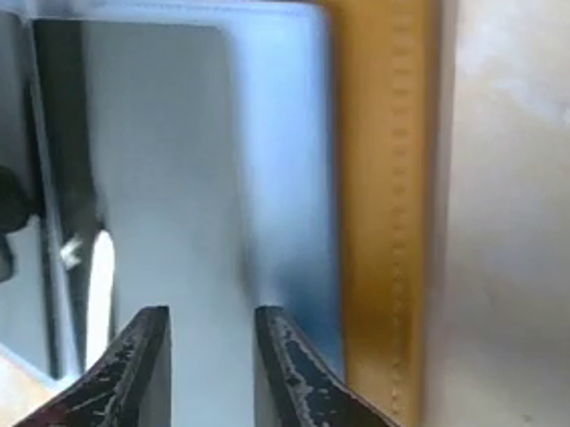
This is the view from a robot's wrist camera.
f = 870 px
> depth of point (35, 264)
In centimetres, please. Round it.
roughly 19 cm
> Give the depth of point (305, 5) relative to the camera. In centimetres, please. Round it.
roughly 13 cm
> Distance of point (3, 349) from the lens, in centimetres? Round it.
roughly 22 cm
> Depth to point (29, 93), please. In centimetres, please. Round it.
roughly 18 cm
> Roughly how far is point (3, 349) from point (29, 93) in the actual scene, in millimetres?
roughly 73 mm
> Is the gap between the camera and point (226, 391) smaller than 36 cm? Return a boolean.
true
